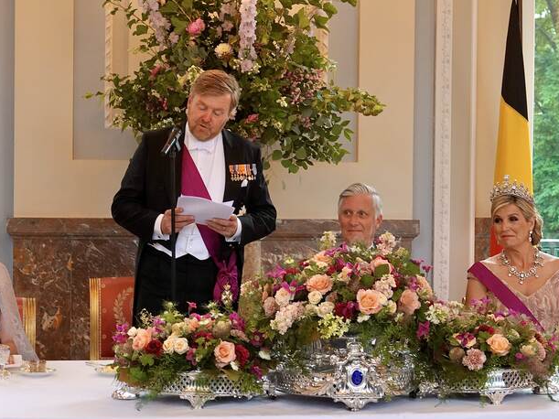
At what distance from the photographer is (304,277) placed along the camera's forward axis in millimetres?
4391

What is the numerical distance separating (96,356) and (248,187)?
0.94 m

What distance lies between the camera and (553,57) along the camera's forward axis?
11720 mm

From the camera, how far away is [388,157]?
9.72 meters

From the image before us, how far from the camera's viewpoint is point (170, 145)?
16.9 ft

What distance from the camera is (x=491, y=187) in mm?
10061

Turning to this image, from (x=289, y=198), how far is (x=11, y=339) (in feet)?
10.5

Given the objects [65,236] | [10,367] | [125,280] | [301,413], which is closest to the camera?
[301,413]

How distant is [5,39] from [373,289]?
18.3 feet

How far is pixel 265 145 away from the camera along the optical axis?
838cm

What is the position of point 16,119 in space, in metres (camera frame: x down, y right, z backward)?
(-0.48, -1.40, -9.30)

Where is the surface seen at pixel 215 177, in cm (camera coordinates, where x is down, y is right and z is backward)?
(-13, -26, -696)

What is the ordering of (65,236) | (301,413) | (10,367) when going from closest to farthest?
(301,413)
(10,367)
(65,236)

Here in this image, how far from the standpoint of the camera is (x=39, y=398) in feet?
14.7

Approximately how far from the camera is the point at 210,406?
4325mm

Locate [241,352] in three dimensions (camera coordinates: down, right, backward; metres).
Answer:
(0.36, -0.09, -4.33)

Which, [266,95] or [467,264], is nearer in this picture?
[266,95]

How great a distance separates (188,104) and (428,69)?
3.53 meters

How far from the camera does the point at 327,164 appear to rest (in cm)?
955

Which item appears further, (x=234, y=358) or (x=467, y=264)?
(x=467, y=264)

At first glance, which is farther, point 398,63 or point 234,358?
point 398,63

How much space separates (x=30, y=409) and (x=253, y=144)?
306cm

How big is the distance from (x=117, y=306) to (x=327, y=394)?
2.81 m
